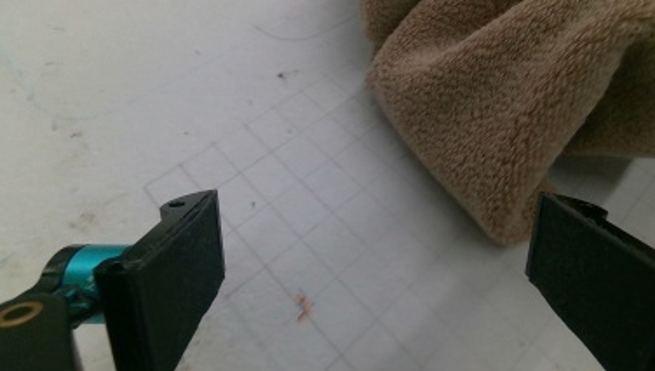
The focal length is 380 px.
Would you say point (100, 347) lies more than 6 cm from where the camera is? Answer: Yes.
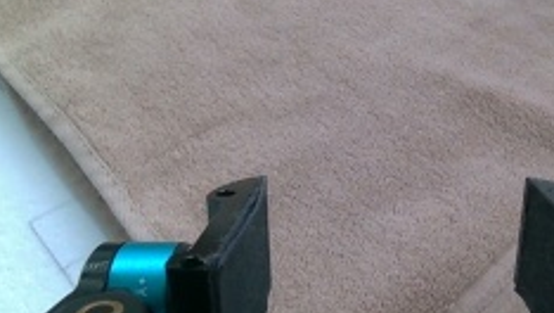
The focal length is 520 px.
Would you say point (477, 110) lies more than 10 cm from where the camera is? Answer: Yes.
